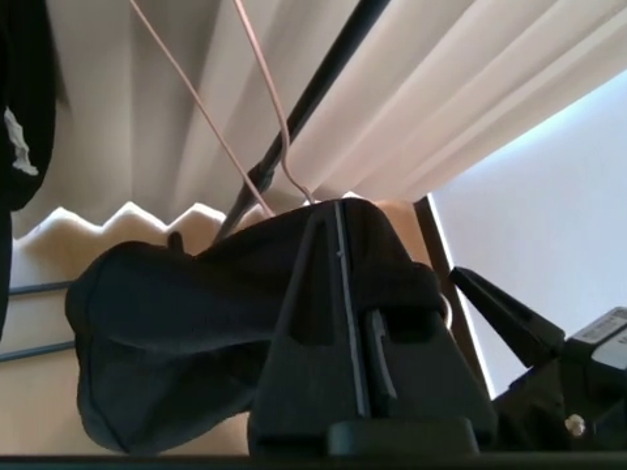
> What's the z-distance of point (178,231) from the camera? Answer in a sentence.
In camera coordinates, point (178,231) has a depth of 1305mm.
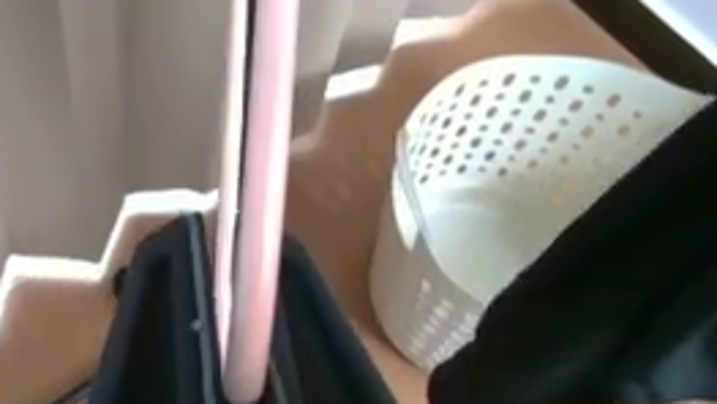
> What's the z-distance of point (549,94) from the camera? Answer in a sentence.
In camera coordinates, point (549,94) has a depth of 1272mm.
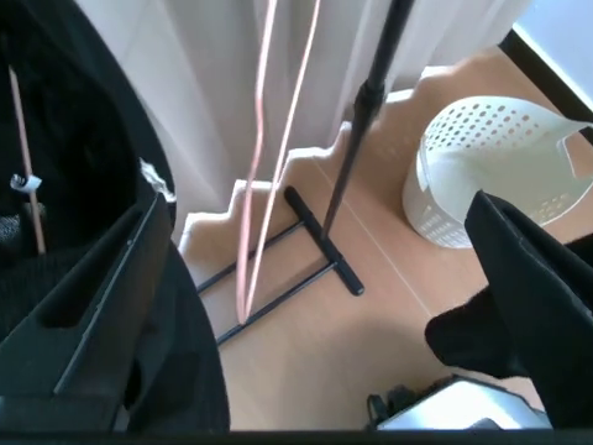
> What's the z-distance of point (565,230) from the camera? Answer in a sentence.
In camera coordinates, point (565,230) has a depth of 1278mm.
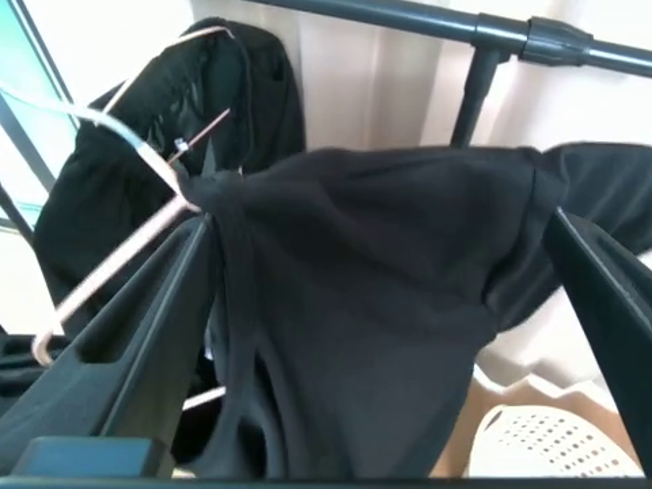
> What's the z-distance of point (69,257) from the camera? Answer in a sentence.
In camera coordinates, point (69,257) has a depth of 516mm.
